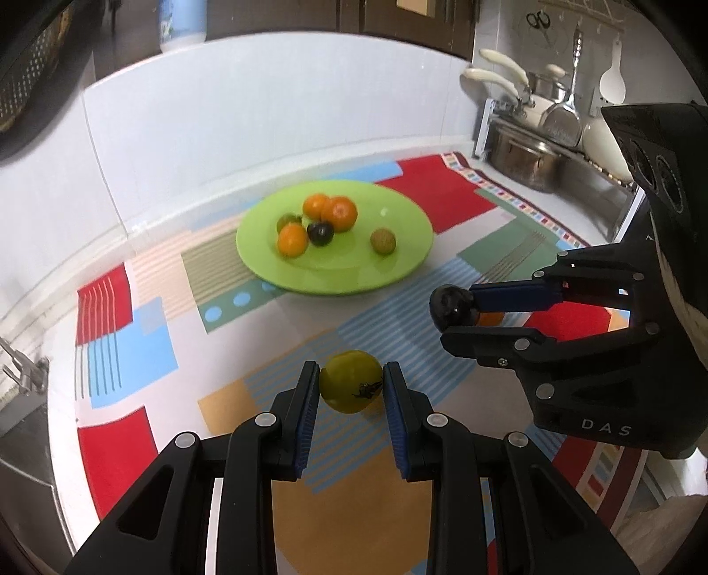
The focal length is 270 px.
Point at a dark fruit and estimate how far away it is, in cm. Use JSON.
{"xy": [452, 305], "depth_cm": 13.7}
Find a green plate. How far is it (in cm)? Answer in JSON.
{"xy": [398, 270], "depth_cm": 24.6}
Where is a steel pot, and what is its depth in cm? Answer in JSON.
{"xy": [527, 164], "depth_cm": 43.7}
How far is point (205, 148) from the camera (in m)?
0.256
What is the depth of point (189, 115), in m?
0.214
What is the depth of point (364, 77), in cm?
30.2
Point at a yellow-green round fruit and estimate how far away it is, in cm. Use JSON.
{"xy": [350, 385], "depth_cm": 10.7}
